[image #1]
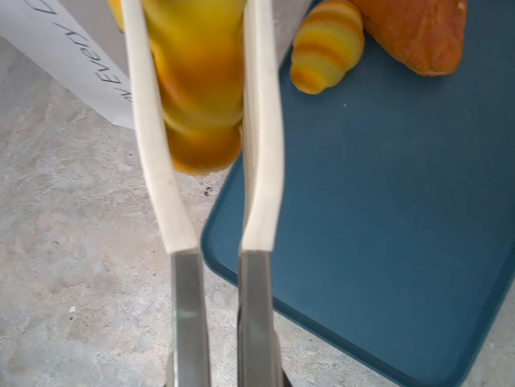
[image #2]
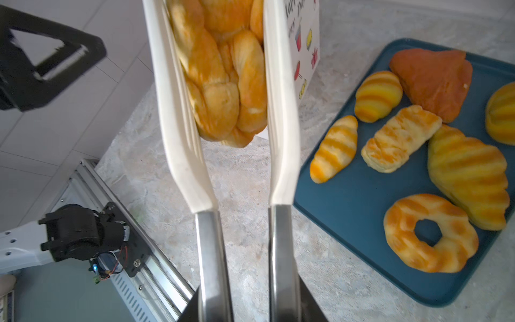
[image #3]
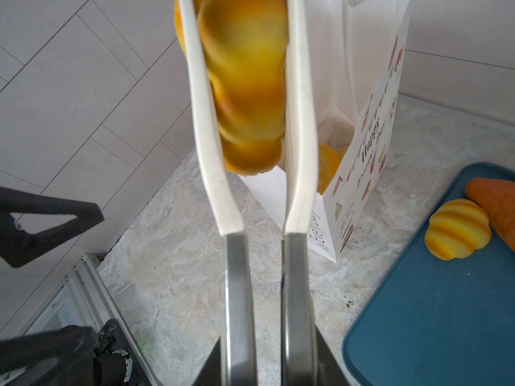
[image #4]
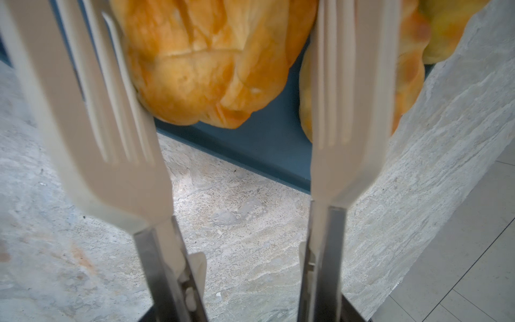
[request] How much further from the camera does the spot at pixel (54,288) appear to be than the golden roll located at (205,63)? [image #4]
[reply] 6.8 centimeters.
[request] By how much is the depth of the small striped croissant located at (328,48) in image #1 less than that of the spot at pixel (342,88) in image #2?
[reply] 8.1 centimeters.
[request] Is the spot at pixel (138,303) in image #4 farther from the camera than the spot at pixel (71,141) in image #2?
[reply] No.
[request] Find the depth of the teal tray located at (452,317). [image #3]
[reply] 28.1 centimeters.
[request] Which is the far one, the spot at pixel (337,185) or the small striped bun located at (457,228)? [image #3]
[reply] The small striped bun located at (457,228).
